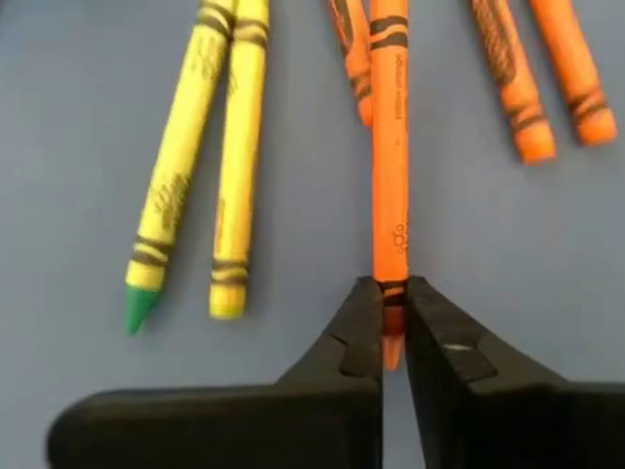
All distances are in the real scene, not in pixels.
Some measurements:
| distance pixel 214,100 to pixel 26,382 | 9 cm |
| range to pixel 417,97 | 11 cm |
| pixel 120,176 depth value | 12 cm |
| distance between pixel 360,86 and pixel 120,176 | 7 cm |
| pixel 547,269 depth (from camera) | 11 cm |
